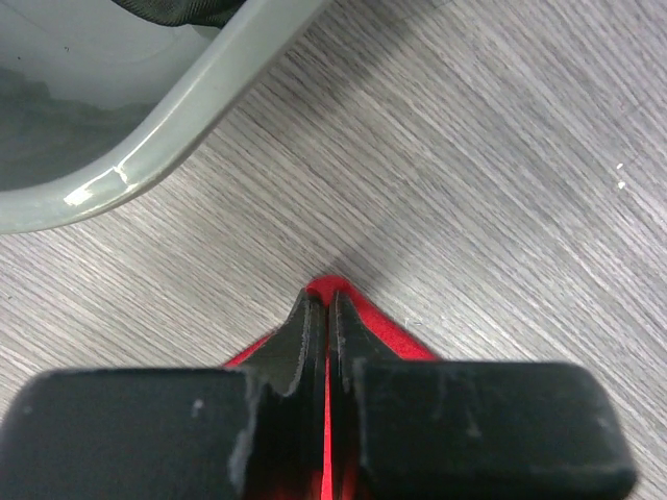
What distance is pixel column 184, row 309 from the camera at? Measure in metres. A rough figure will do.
0.16 m
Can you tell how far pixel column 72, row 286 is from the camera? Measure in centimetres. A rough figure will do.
15 cm
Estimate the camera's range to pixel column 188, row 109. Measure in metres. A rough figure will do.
0.07 m
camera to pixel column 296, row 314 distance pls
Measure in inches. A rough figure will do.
5 in
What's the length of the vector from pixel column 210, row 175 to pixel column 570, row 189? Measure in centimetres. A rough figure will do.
12 cm
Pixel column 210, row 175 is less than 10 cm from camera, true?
Nope
